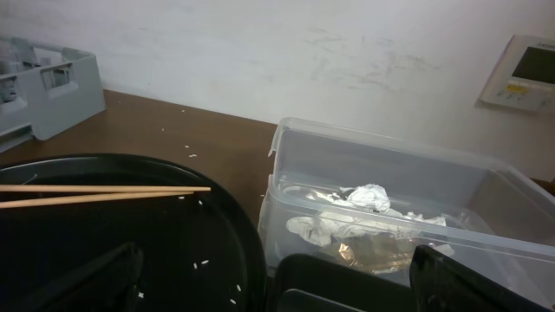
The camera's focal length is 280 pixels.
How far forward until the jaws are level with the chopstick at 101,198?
About 21.1 centimetres.
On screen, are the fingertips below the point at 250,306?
No.
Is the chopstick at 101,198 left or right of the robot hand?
Left.
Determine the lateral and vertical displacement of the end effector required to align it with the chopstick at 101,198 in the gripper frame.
21.1 centimetres left, 11.5 centimetres down.
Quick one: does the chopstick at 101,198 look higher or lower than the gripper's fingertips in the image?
Higher.
